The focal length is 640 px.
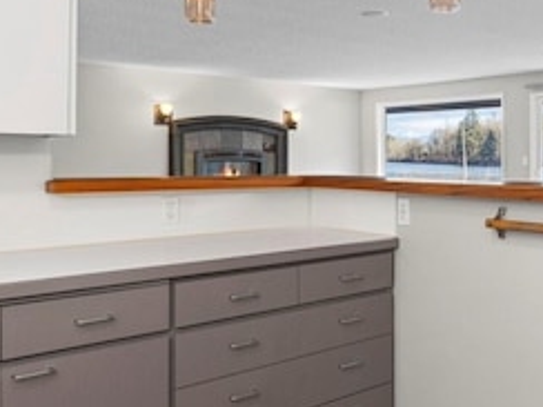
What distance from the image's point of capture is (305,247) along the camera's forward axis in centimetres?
250

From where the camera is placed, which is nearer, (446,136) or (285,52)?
(285,52)

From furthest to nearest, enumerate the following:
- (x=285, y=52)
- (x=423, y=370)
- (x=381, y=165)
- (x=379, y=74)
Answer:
(x=381, y=165), (x=379, y=74), (x=285, y=52), (x=423, y=370)

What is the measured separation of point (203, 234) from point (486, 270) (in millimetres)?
1257

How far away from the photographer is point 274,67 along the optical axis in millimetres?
7659

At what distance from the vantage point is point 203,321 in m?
2.31

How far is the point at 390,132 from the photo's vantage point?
31.2ft

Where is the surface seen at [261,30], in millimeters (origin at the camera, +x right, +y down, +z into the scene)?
(-52, -1466, 5474)

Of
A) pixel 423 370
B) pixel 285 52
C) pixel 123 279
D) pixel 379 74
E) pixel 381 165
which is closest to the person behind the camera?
pixel 123 279

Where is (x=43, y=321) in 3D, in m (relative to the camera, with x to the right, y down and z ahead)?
(-0.60, 0.32, 2.06)

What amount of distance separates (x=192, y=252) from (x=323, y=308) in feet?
1.75

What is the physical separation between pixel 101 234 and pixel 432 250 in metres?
1.29

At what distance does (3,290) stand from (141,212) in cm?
90

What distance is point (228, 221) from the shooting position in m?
3.03

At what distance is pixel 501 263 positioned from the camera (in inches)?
88.6

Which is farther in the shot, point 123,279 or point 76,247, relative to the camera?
point 76,247

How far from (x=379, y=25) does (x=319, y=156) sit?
4592 mm

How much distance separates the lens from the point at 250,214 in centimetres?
309

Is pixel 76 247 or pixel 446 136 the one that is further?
pixel 446 136

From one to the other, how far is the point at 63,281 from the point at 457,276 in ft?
4.40

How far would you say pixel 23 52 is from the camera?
2259mm

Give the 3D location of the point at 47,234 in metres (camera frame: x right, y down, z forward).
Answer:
(-0.76, 0.10, 2.62)

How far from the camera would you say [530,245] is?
7.01ft
